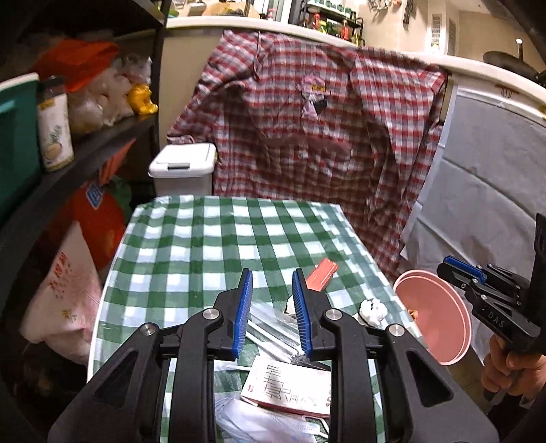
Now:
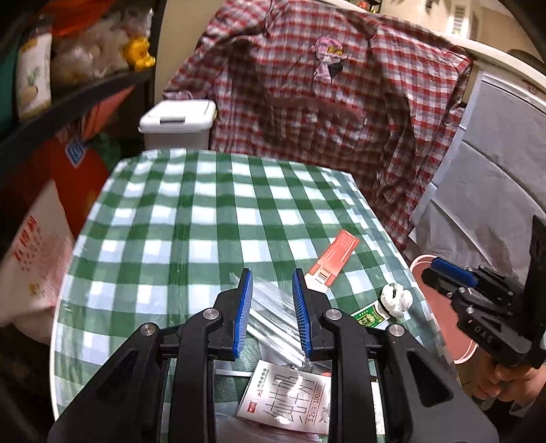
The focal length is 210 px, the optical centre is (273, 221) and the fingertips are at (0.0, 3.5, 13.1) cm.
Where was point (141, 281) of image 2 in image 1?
[167, 306]
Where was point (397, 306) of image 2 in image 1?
[372, 317]
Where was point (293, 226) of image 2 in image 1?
[285, 257]
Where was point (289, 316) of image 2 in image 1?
[283, 328]
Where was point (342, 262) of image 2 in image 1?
[322, 284]
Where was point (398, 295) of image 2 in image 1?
[374, 308]
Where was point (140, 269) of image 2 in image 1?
[165, 297]
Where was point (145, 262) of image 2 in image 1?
[169, 291]
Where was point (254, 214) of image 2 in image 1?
[253, 250]
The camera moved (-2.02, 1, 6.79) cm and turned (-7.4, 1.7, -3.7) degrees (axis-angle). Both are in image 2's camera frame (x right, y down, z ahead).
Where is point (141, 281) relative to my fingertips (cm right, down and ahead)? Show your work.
Match in image 1: (167, 306)
Lens distortion: too large to triangulate
Depth by eye ≈ 17.5 cm
Right of the camera ≈ -13.3 cm
Down from the camera ≈ 6.1 cm
From the fingertips = (right, down, depth) - fingertips = (-13.3, 6.1, 17.5) - (0.0, 3.5, 13.1) = (-13.3, 2.6, 4.4) cm
Between the fingers? no
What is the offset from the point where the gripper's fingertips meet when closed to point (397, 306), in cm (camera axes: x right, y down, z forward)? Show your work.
Match in image 1: (372, 317)
Lens distortion: too large to triangulate
Depth by eye ≈ 19.5 cm
Right of the camera ≈ 14.1 cm
Down from the camera ≈ 9.7 cm
From the fingertips = (right, down, depth) - fingertips = (14.1, 9.7, 19.5) - (0.0, 3.5, 13.1) = (14.1, 6.2, 6.4) cm
Between the fingers? no
